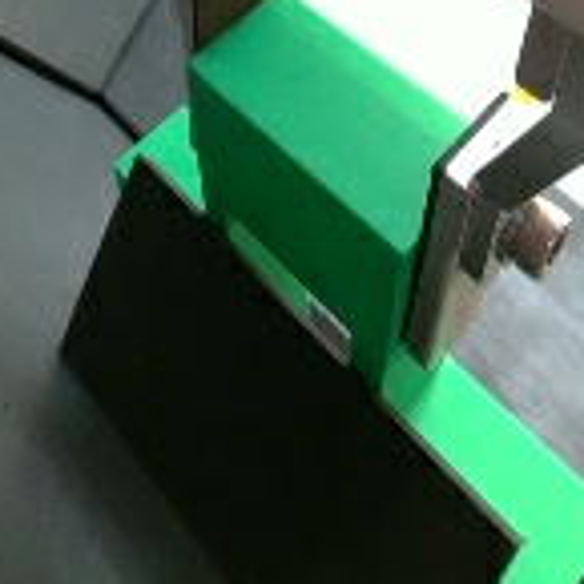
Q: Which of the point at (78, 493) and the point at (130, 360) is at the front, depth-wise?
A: the point at (78, 493)
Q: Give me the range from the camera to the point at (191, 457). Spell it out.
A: six inches
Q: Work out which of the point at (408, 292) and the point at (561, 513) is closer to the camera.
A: the point at (408, 292)
